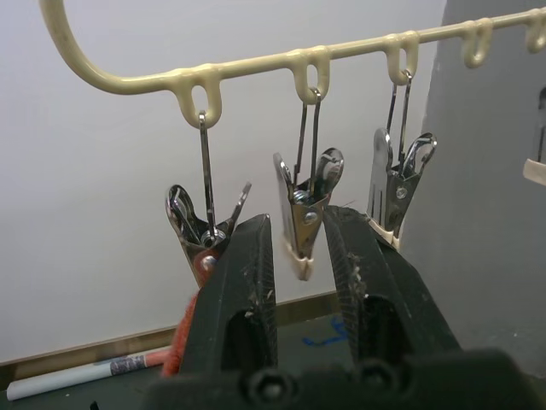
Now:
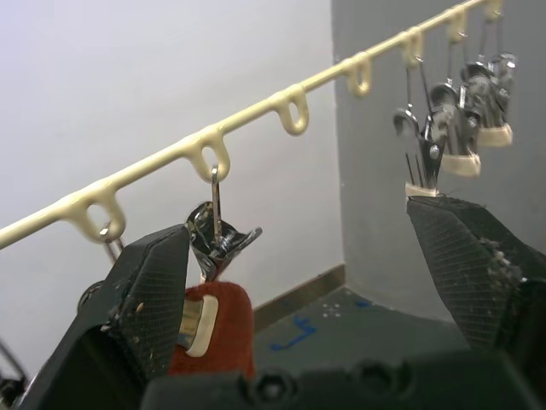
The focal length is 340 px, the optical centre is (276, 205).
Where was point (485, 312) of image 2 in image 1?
on the gripper
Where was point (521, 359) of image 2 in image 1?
on the gripper
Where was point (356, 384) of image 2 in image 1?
on the gripper
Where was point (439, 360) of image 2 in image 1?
on the gripper
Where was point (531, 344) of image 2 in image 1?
on the gripper
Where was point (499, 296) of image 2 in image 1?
on the gripper
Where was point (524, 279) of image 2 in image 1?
on the gripper
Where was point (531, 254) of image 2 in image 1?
on the gripper
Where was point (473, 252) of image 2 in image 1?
on the gripper
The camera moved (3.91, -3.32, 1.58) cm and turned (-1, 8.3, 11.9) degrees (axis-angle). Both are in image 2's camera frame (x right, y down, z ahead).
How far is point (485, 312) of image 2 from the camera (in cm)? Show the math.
In image 1: it moves with the camera, so can't triangulate
Estimated depth ≈ 7.1 cm
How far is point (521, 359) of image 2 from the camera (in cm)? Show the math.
In image 1: it moves with the camera, so can't triangulate
Estimated depth ≈ 6.3 cm
